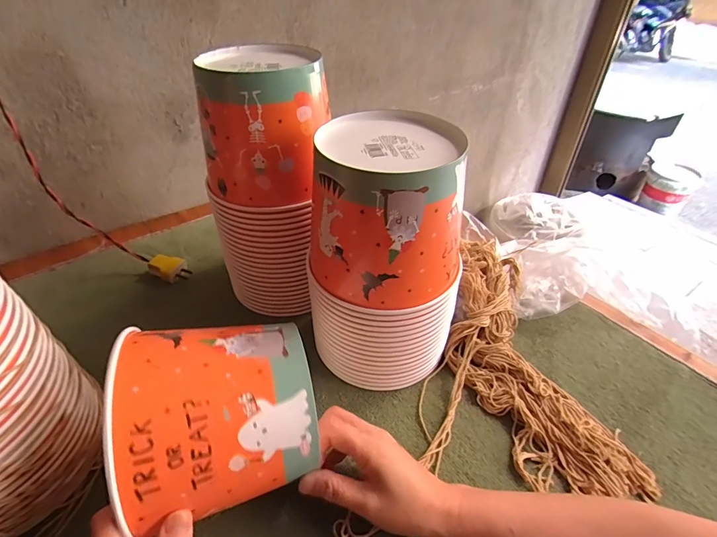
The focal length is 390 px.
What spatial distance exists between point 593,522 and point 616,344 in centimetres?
25.9

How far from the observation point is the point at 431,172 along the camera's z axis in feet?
0.968

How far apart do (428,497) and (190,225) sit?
57.9 cm

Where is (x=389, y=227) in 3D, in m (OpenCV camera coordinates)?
(0.025, -0.033, 0.313)

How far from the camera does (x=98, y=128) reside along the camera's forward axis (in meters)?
0.601

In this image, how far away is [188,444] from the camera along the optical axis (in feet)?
0.859

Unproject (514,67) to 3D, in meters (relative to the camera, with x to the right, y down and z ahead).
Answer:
(0.451, -0.581, 1.124)

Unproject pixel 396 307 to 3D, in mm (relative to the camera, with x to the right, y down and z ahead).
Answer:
(35, 36, 362)

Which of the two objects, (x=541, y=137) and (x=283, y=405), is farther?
(x=541, y=137)

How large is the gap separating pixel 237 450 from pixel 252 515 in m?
0.115

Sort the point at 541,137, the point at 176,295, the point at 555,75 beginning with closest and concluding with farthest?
the point at 176,295
the point at 555,75
the point at 541,137

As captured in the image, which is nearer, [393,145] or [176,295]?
[393,145]

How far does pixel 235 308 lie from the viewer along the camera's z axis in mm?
561

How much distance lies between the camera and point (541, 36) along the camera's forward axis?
3.708 feet

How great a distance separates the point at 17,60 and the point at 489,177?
4.075 ft

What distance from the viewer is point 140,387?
0.266 metres

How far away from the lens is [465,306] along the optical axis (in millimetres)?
484

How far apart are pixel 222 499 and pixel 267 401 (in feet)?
0.248

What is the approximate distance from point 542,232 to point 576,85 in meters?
0.557

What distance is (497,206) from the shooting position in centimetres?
136.8

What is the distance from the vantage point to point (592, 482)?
361 millimetres

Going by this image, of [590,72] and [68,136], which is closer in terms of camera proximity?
[68,136]

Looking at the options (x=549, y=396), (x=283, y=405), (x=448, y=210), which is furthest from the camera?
(x=549, y=396)
